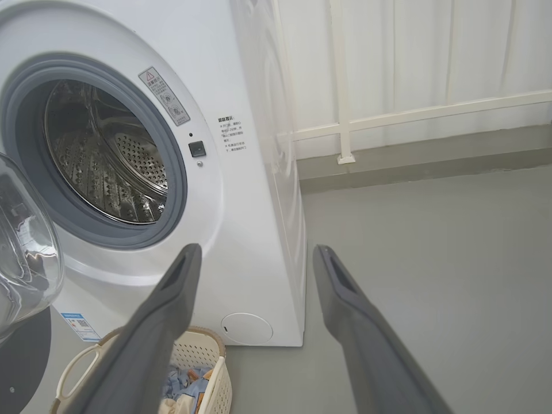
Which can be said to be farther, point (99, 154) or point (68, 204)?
point (99, 154)

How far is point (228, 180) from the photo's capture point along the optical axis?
1.297 feet

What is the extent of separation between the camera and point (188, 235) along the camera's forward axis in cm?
47.7

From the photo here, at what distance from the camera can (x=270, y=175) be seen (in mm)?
404

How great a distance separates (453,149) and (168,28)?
1.11m

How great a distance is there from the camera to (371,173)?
3.550ft

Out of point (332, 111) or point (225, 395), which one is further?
point (332, 111)

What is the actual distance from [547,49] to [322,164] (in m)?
0.80

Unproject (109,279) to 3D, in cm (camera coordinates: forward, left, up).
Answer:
(53.3, 33.4, -14.6)

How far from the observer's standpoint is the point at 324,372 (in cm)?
54.0

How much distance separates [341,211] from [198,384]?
0.73 m

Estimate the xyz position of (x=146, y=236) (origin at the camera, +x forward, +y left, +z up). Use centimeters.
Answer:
(48.9, 23.4, -5.3)

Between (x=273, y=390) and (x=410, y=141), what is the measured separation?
1.05 meters

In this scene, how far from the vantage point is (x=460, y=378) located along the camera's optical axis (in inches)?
19.59

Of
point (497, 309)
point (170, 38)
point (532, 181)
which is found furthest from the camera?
point (532, 181)

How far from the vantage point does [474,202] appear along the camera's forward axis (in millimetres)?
928

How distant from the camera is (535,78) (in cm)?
99.1
